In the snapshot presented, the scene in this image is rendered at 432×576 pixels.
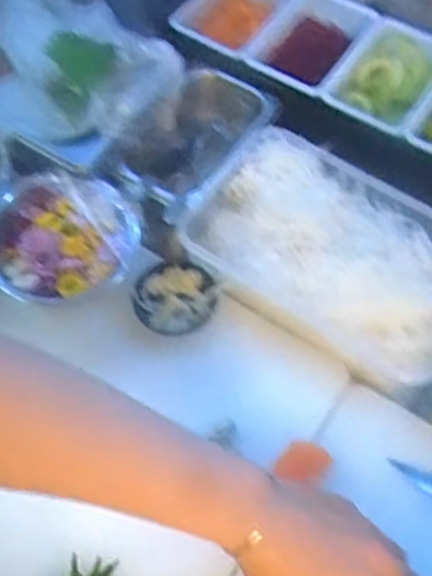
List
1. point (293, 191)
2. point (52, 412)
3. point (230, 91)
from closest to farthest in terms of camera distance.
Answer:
1. point (52, 412)
2. point (293, 191)
3. point (230, 91)

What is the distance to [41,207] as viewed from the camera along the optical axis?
626 mm

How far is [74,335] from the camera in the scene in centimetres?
61.5

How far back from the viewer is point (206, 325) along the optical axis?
24.78 inches

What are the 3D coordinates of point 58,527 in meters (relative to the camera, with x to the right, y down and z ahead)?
(-0.124, 0.189, 0.551)

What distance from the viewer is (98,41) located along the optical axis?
0.69m

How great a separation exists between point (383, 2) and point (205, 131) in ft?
0.80

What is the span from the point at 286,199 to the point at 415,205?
0.398ft

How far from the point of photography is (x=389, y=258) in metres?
0.62

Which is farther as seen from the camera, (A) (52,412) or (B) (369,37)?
(B) (369,37)

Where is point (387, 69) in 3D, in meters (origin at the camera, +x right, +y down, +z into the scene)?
(0.177, -0.226, 0.749)

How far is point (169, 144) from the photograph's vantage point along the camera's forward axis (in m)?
0.70

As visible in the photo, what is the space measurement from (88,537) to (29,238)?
257 millimetres

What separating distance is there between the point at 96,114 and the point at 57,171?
0.219ft

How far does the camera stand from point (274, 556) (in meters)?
0.46

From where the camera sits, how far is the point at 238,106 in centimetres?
74.2

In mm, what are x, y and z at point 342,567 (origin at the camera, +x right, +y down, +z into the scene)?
(84, 187, 478)

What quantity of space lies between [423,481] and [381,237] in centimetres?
20.9

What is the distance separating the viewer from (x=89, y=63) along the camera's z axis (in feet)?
2.30

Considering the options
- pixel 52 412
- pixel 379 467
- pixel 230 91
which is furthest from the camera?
pixel 230 91

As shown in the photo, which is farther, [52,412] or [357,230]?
[357,230]

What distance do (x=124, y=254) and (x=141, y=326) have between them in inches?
2.60

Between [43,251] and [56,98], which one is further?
[56,98]
